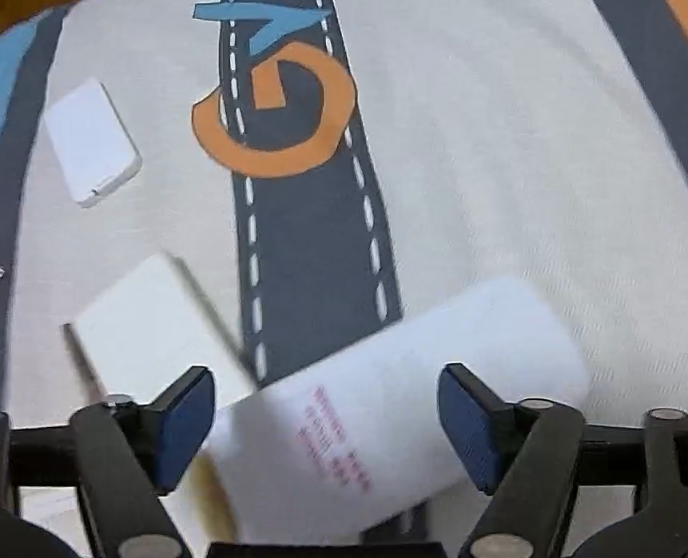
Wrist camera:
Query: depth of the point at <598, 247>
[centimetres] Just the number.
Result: 19.7
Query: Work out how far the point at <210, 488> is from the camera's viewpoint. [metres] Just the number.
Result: 0.178
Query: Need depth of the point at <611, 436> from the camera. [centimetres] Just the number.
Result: 8.8
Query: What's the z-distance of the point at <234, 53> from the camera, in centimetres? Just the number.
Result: 28.0
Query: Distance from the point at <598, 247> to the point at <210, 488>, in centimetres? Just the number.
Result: 15.4
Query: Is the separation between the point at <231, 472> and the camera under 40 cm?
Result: yes
